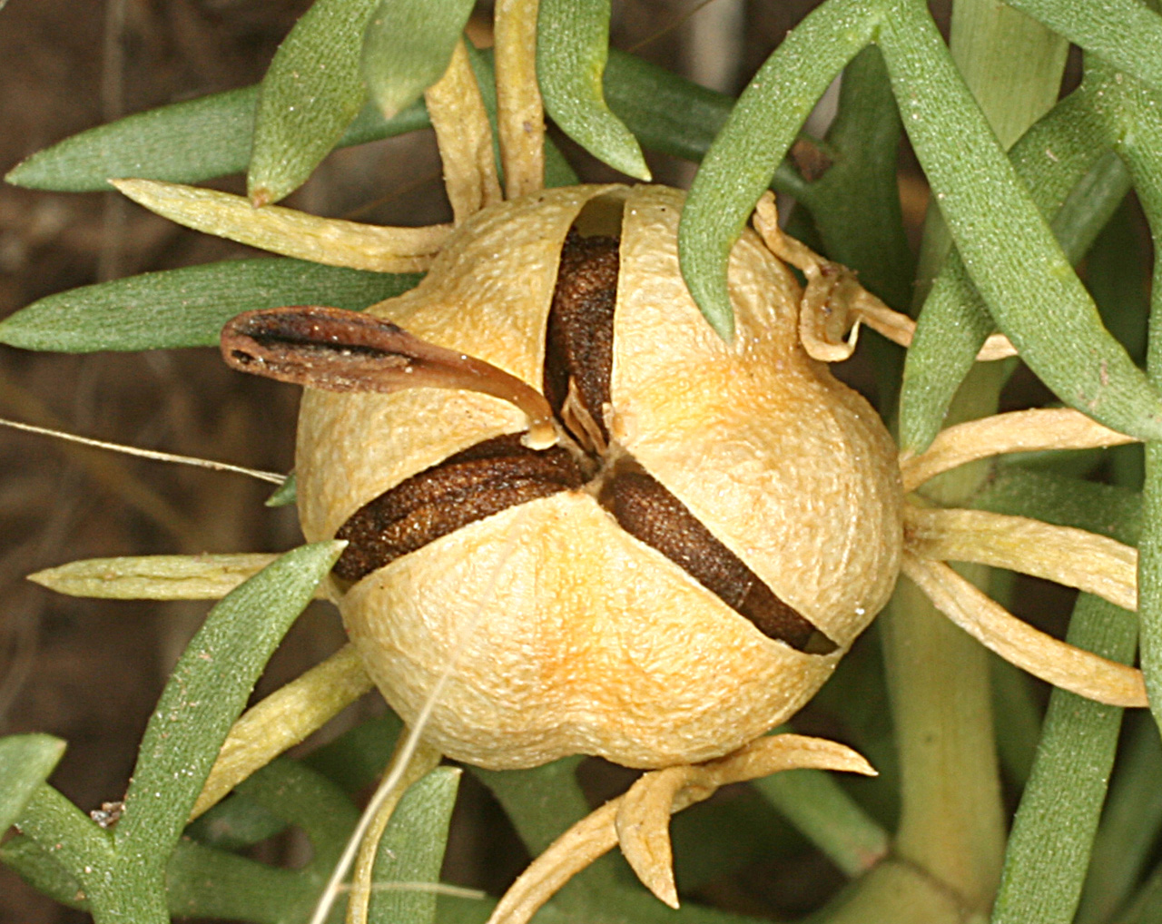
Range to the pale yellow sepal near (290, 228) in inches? 1.5
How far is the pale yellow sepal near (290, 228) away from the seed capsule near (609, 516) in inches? 0.3
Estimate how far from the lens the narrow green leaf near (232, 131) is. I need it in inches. 1.7
